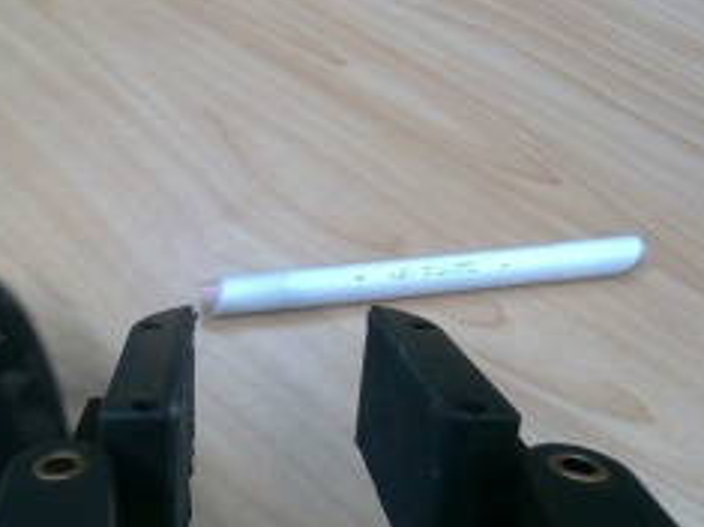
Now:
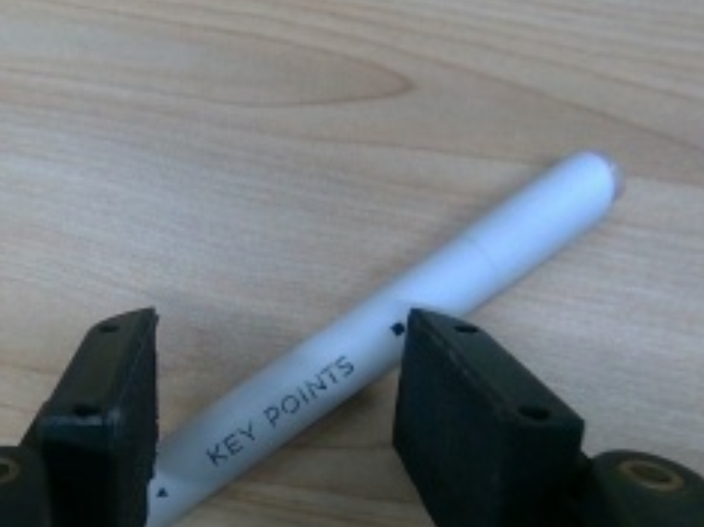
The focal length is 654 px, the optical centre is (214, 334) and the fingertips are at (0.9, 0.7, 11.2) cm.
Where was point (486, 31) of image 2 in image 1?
[610, 176]
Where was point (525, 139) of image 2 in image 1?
[606, 226]
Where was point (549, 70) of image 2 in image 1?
[634, 204]
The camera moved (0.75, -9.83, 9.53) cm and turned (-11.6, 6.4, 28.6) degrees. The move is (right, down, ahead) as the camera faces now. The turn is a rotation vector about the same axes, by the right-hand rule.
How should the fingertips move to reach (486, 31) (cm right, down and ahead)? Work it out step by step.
Same point in image 1: (610, 176)
Lens distortion: small
With the camera's turn undone = (610, 176) rotated by (11.6, -6.4, -28.6) degrees = (393, -122)
Parallax in y = -122 - 31 = -153 px
Pixels from centre = -122 - 334 = -456 px
Depth = (focal length * move down - pixels from centre * move ahead) / parallax = (654 * (-9.83) - (-456) * 9.53) / (-153) = (-6428.82 - (-4345.68)) / (-153) = -2083.14 / (-153) = 13.6 cm
Right of the camera = (x - centre x) * depth / focal length = (486 - 214) * 13.6 / 654 = 5.7 cm
Down from the camera = (y - centre y) * depth / focal length = (31 - 334) * 13.6 / 654 = -6.3 cm
From the fingertips = (right, down, depth) - fingertips = (5.7, -6.3, 13.6) - (0.9, 0.7, 11.2) = (4.8, -7.0, 2.4) cm
If I closed now, would that point be between the fingertips? no
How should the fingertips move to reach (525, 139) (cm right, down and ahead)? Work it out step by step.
Same point in image 1: (606, 226)
Lens distortion: small
With the camera's turn undone = (606, 226) rotated by (11.6, -6.4, -28.6) degrees = (410, -68)
Parallax in y = -68 - 139 = -207 px
Pixels from centre = -68 - 334 = -402 px
Depth = (focal length * move down - pixels from centre * move ahead) / parallax = (654 * (-9.83) - (-402) * 9.53) / (-207) = (-6428.82 - (-3831.06)) / (-207) = -2597.76 / (-207) = 12.5 cm
Right of the camera = (x - centre x) * depth / focal length = (525 - 214) * 12.5 / 654 = 5.9 cm
Down from the camera = (y - centre y) * depth / focal length = (139 - 334) * 12.5 / 654 = -3.7 cm
From the fingertips = (right, down, depth) - fingertips = (5.9, -3.7, 12.5) - (0.9, 0.7, 11.2) = (5.0, -4.4, 1.3) cm
If I closed now, would that point be between the fingertips? no
